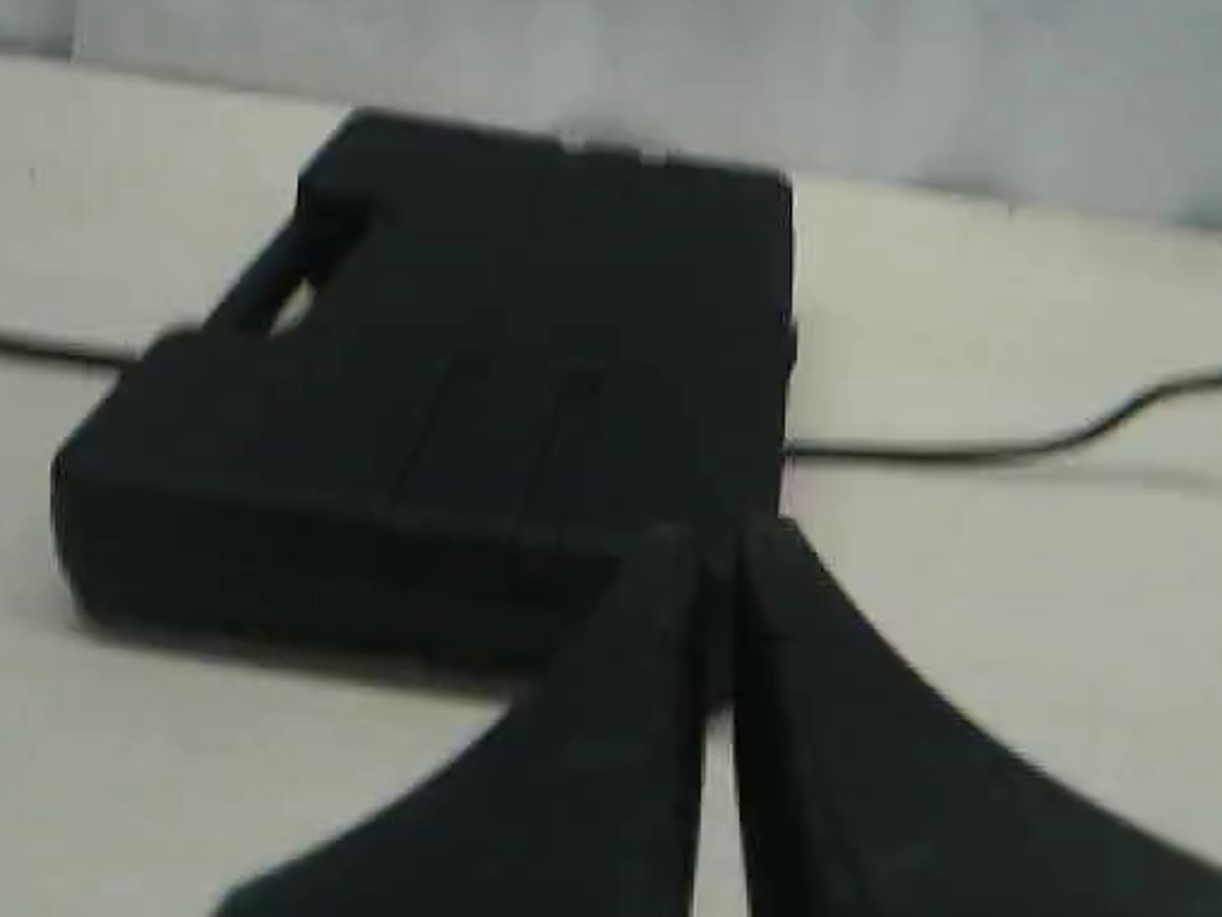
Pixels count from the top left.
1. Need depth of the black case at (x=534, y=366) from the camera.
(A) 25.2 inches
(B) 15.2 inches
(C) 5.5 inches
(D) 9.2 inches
(B)
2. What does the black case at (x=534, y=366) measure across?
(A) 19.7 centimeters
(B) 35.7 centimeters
(A)
